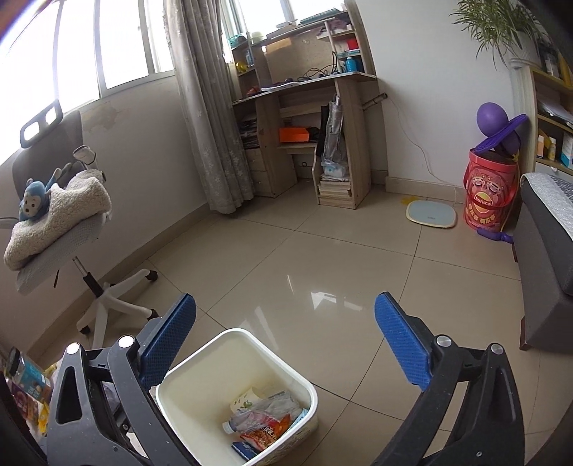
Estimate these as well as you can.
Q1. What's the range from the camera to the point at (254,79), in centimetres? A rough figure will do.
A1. about 136 centimetres

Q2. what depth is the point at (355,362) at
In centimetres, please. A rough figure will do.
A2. about 50 centimetres

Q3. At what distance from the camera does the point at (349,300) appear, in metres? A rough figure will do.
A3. about 0.69 metres

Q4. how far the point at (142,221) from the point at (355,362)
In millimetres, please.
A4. about 1352 millimetres

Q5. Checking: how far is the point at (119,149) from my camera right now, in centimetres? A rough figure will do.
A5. about 95 centimetres

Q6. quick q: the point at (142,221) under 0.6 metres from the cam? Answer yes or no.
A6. no

